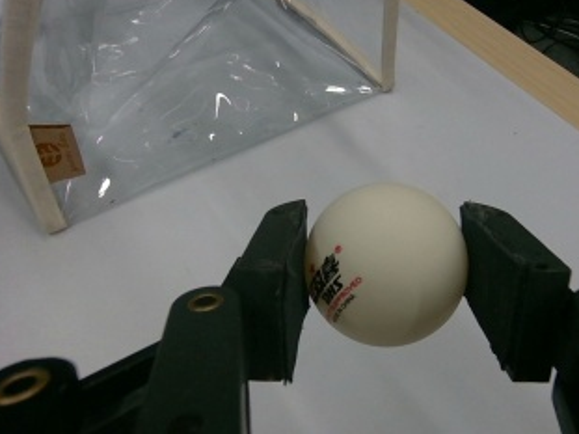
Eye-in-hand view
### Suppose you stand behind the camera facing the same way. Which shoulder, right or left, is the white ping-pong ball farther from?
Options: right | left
left

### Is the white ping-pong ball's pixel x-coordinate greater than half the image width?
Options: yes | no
yes

